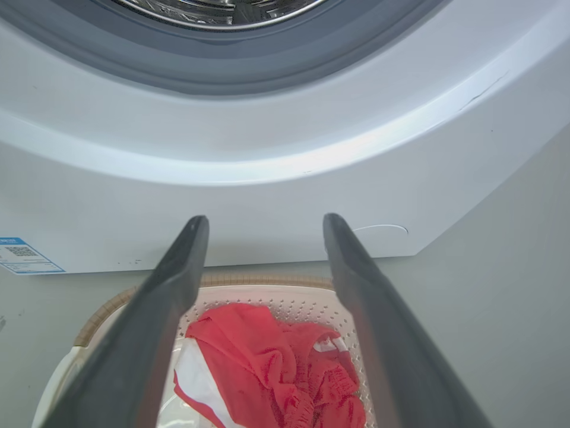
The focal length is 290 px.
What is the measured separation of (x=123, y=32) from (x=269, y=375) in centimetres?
31.6

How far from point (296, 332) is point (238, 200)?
7.04 inches

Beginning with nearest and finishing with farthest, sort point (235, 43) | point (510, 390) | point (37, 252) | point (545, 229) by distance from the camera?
point (235, 43)
point (37, 252)
point (510, 390)
point (545, 229)

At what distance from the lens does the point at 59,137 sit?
0.221m

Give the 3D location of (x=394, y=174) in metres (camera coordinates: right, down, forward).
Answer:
(0.105, -0.038, 0.284)

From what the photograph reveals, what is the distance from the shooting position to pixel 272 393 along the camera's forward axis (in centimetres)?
28.9

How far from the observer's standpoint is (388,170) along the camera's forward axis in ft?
0.912

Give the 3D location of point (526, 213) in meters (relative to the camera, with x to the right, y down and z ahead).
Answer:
(0.493, -0.001, 0.604)

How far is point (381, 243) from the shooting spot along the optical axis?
0.421 metres

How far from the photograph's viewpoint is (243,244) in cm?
38.0

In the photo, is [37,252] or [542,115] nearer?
[542,115]

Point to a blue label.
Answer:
(10,254)

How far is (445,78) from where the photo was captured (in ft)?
0.729

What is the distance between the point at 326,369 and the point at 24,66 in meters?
0.372

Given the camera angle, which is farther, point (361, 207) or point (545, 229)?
point (545, 229)

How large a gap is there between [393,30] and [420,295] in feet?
1.363

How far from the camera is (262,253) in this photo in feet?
1.340

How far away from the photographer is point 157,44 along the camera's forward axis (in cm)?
19.1
